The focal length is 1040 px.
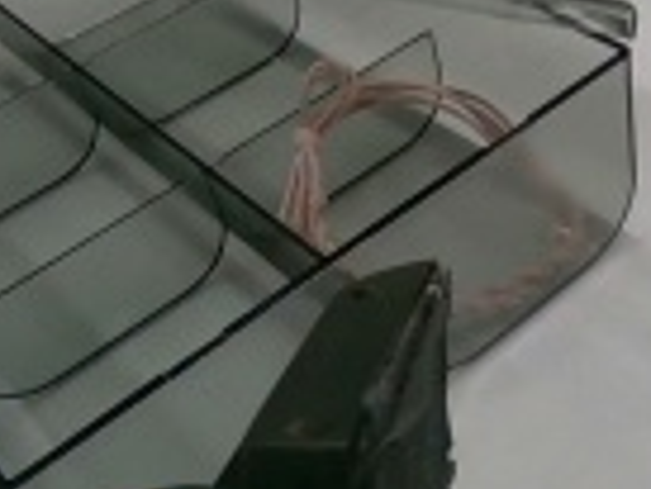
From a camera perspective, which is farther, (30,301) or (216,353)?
(30,301)

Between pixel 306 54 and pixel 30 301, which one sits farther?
pixel 306 54

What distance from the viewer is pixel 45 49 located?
0.895 ft

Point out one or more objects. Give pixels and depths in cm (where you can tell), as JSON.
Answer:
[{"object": "box", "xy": [154, 225], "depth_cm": 24.9}, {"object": "thin pinkish coiled wire", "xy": [377, 121]}]

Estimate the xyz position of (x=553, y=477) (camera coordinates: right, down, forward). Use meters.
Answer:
(0.039, 0.040, 0.174)

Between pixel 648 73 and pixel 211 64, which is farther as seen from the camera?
pixel 211 64

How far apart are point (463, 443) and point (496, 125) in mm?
76

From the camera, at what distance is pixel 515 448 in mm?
180

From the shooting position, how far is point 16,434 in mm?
215

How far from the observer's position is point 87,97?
0.874ft

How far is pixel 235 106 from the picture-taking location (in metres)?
0.276

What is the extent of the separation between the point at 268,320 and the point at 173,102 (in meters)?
0.136

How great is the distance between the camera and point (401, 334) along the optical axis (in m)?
0.089

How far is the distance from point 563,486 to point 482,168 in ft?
0.183

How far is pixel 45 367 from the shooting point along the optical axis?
0.740 ft

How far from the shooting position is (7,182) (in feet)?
0.905

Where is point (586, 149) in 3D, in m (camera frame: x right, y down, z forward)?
(0.047, -0.017, 0.184)

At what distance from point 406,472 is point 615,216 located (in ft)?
0.436
